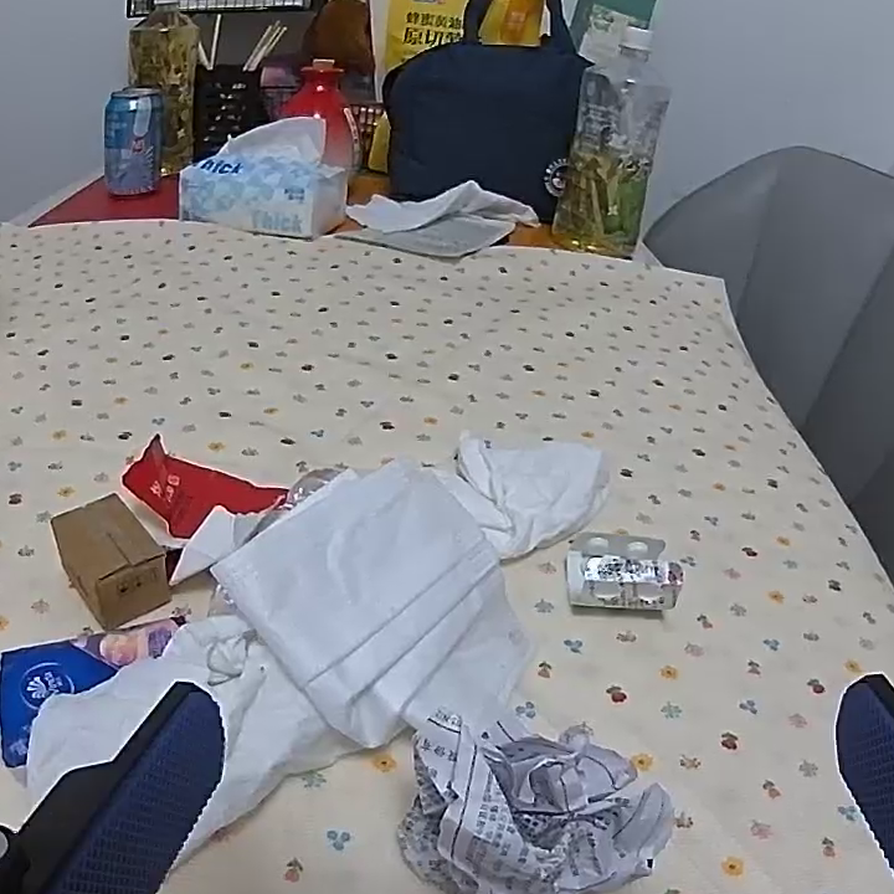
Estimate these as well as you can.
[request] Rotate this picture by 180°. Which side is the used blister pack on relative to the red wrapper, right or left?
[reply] left
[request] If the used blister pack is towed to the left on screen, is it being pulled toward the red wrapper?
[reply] yes
